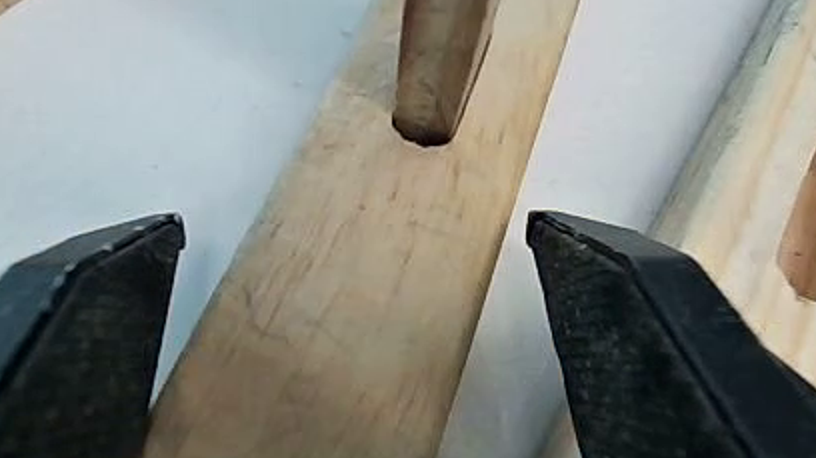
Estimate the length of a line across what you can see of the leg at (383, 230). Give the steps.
True size ≈ 3.8 cm
Endpoints: (270, 194), (493, 266)
Size in pixels = √((493 − 270)² + (266 − 194)²) = 234 px
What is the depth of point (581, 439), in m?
0.083
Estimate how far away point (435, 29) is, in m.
0.084
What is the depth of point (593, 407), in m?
0.079
